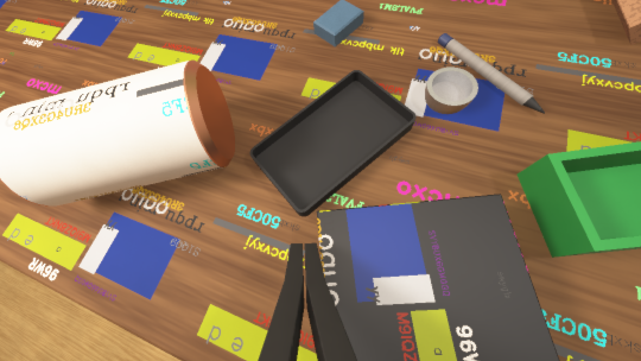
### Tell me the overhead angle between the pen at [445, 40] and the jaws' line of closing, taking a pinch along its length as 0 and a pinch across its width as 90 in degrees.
57

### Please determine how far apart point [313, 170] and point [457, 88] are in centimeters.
11.3

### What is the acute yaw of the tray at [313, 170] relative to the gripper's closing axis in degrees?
37

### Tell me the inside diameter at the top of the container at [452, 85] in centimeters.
2.5

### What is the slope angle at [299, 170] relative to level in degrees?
0

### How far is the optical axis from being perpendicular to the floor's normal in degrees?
69

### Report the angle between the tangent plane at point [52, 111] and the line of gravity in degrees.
86

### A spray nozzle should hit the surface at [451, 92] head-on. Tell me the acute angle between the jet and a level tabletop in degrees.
90

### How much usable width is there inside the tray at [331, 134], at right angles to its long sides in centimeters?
5.4

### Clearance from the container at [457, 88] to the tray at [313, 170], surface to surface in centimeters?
1.6

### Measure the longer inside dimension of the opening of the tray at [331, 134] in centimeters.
9.5

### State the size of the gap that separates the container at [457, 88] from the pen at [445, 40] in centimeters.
1.4

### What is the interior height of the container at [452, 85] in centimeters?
0.9

